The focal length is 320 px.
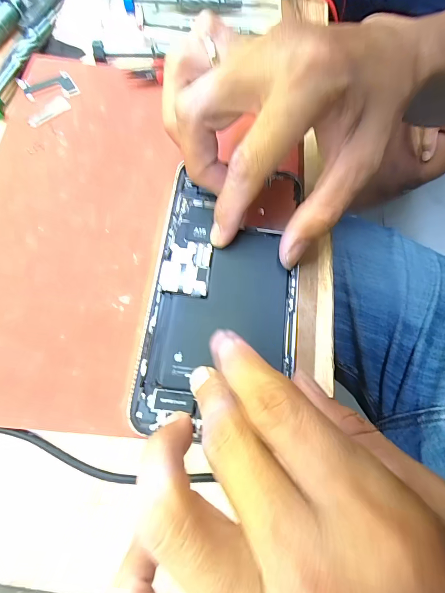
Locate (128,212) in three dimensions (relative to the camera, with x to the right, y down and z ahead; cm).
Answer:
(-5.6, -5.0, 19.2)

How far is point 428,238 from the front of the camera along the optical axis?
1.293 metres

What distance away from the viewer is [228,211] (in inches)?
6.36

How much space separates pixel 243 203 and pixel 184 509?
0.412ft

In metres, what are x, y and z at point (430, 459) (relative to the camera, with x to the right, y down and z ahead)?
(0.187, 0.147, 0.290)

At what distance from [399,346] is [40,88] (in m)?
0.389

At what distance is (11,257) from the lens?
0.179m

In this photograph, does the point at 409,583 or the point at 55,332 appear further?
the point at 55,332

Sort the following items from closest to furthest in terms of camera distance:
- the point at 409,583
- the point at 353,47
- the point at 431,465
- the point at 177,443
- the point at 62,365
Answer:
the point at 409,583 < the point at 177,443 < the point at 353,47 < the point at 62,365 < the point at 431,465

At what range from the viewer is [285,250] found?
0.555ft

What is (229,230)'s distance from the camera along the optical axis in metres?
0.168

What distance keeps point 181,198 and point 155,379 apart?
10.4 centimetres

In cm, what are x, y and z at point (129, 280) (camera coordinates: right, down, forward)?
(-5.2, -0.9, 18.0)

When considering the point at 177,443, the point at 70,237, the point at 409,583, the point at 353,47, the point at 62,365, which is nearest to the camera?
the point at 409,583

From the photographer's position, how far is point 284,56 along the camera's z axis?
13.3 centimetres

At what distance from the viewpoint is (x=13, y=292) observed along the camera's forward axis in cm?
17.2

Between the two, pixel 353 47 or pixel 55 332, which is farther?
pixel 55 332

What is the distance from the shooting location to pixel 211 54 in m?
0.151

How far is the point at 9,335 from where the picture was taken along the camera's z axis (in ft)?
0.538

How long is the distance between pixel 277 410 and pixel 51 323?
127 millimetres

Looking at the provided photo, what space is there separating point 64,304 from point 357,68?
0.175 m

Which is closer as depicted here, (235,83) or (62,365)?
(235,83)

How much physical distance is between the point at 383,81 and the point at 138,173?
0.140 meters
